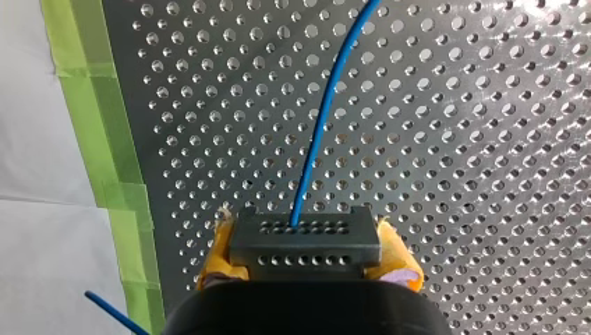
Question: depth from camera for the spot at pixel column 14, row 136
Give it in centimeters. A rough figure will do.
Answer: 37 cm.

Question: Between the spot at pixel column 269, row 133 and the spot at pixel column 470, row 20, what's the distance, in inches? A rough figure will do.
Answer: 6 in.

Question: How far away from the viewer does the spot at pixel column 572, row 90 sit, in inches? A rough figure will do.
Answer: 11 in.

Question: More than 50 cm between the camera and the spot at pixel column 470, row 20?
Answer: Nope.

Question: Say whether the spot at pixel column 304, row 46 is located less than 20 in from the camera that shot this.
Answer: Yep.

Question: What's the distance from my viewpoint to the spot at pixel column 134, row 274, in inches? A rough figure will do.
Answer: 16 in.

